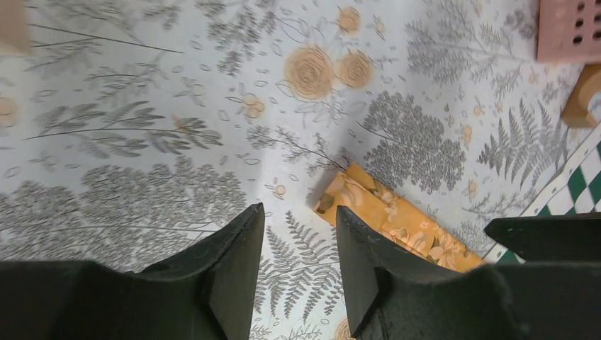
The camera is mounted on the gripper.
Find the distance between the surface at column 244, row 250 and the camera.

0.097 m

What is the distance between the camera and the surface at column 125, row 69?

0.190 m

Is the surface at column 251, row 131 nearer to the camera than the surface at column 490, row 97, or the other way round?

The surface at column 251, row 131

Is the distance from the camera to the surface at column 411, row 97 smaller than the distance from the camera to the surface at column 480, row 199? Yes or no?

Yes

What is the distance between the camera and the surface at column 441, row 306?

0.043 m

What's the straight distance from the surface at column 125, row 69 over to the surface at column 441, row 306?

0.214 m

